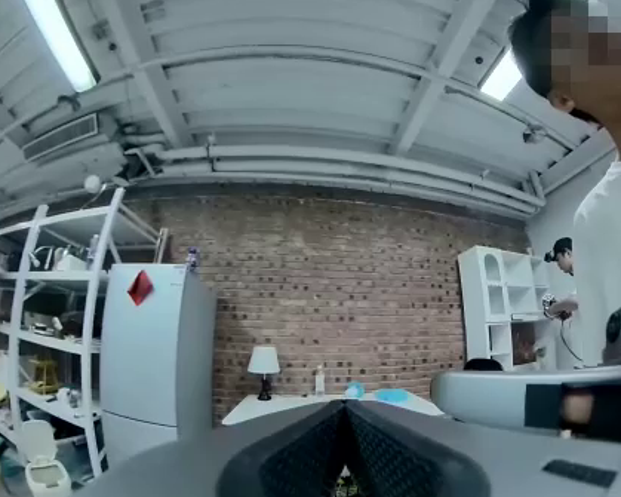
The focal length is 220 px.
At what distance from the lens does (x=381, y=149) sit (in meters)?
2.126

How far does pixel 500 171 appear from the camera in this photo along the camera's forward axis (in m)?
2.022

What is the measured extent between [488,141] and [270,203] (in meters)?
2.182

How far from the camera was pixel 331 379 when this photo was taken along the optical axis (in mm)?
1473

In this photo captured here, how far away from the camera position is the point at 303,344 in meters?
1.574

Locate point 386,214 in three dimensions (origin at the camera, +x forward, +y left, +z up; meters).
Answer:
(2.039, -0.700, 0.334)

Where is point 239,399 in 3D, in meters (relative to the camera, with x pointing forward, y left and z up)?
(1.403, 0.559, -1.089)

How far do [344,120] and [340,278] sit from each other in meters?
1.367

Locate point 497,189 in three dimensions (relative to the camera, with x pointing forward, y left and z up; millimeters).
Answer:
(1734, -1759, 646)

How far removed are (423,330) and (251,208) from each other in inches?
71.94

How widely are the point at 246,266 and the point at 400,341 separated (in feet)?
4.568

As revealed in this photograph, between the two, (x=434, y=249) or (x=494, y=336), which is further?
(x=434, y=249)

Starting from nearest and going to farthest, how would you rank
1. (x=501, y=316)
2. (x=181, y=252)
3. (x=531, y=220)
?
(x=501, y=316) < (x=181, y=252) < (x=531, y=220)

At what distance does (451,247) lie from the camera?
1.934m

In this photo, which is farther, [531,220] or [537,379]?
[531,220]

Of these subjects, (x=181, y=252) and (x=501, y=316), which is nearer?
(x=501, y=316)

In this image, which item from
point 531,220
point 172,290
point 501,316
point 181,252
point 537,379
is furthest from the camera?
point 531,220

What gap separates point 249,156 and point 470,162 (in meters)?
2.204

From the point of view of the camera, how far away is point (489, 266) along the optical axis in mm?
1591

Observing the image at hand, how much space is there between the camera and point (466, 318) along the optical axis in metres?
1.590

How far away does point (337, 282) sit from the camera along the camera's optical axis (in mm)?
1768

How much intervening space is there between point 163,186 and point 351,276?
2.051m

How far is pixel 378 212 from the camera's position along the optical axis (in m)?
2.040
